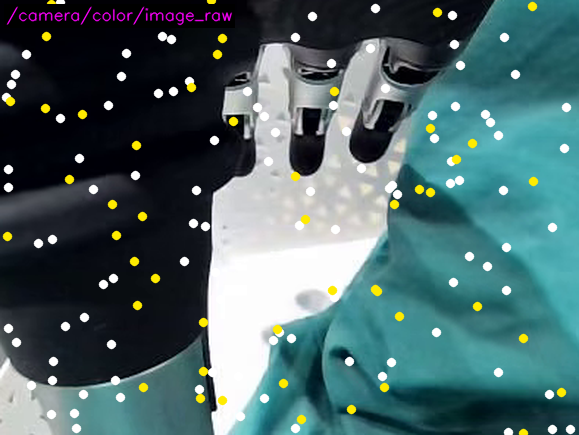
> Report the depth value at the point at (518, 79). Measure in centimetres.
approx. 15.7 centimeters
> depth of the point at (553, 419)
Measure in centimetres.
approx. 14.2 centimeters
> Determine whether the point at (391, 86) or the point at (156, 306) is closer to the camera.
the point at (156, 306)
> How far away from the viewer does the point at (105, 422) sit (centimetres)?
approx. 6.1 centimeters
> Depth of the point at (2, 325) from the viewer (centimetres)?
approx. 5.9 centimeters
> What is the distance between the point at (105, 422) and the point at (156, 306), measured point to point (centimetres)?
approx. 2.0 centimeters
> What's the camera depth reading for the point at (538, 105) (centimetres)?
approx. 16.0 centimeters
